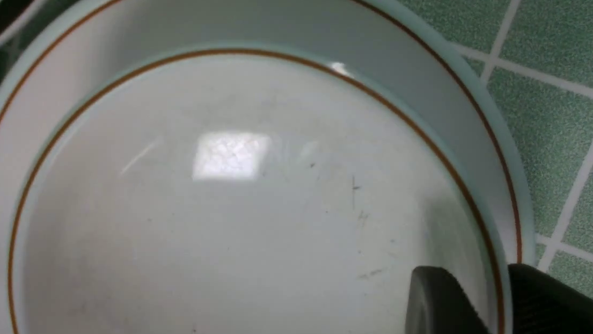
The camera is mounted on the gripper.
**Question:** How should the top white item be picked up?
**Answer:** Gently, by its rim

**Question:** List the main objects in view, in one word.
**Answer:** Plates

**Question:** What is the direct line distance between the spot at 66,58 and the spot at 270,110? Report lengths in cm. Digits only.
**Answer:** 7.2

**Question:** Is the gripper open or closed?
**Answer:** Partly open, fingers astride the rim

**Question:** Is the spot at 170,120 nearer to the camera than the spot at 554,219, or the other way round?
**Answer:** spot at 170,120

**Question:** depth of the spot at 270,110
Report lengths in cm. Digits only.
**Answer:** 12.4

